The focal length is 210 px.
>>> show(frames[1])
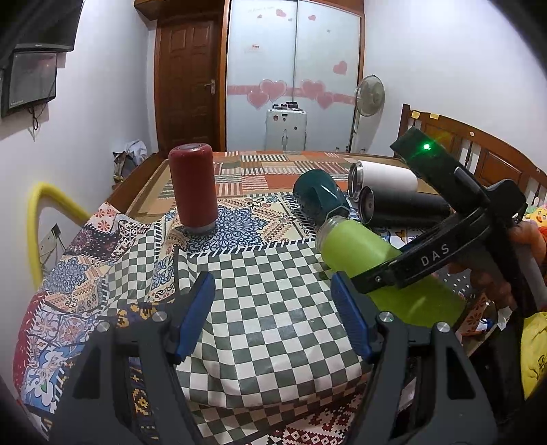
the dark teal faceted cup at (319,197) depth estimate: 298 mm.
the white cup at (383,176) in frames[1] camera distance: 342 mm.
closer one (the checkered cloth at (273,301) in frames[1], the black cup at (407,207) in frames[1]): The checkered cloth.
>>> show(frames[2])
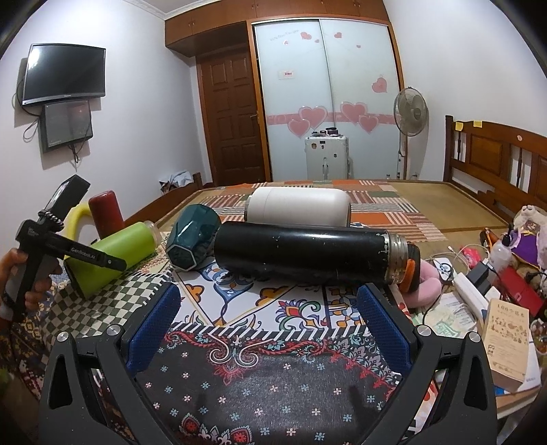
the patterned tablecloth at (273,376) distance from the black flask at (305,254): 115 mm.
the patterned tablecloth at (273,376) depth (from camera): 130 mm.
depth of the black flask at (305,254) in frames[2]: 199 mm.
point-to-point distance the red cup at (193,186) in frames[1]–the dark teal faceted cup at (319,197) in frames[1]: 175 mm.
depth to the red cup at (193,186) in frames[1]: 250 mm.
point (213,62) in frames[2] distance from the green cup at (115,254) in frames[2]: 3032 mm.
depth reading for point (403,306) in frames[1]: 123 mm.
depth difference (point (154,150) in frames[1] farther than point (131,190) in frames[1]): 1687 mm.
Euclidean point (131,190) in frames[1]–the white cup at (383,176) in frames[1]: 887 mm.
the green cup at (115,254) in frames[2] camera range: 252 mm.
